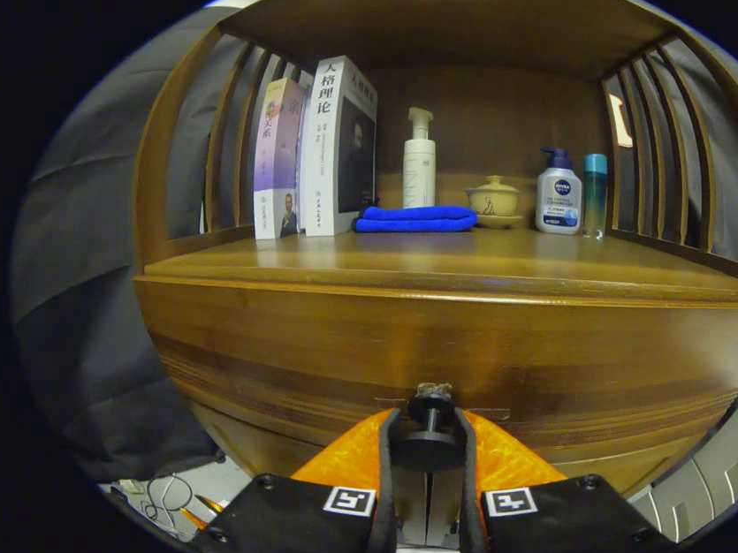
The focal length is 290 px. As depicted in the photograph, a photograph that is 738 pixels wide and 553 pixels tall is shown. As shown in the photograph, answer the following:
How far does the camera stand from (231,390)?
0.19m

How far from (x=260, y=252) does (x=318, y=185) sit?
0.387 ft

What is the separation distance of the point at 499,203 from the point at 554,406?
294 mm

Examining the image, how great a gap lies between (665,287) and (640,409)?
0.291 feet

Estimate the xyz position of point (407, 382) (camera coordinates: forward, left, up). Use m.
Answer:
(0.137, -0.017, -0.062)

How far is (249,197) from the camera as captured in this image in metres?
0.34

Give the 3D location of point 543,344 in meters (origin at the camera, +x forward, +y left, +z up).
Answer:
(0.110, -0.078, -0.035)

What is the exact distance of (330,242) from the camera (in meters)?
0.25

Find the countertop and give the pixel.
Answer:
[462, 256]

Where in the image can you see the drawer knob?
(430,430)

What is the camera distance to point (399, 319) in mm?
130

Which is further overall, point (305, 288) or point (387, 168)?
point (387, 168)

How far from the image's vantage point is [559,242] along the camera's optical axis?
23.5cm

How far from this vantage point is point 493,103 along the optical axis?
1.212 ft

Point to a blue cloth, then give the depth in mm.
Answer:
(415, 219), 309 mm

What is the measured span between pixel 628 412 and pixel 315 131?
39.2 centimetres

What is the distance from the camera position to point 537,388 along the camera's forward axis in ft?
0.38

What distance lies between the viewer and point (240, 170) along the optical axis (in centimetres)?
32.4

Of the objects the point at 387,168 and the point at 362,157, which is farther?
the point at 387,168

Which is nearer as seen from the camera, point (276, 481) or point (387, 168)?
point (276, 481)
